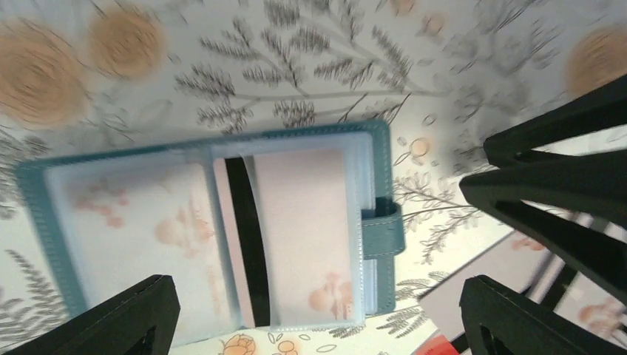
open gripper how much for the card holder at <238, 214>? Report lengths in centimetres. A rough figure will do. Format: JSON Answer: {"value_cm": 10}
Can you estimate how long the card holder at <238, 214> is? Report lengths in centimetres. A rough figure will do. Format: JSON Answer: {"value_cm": 16}
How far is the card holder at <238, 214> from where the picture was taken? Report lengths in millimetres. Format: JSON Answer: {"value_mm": 142}
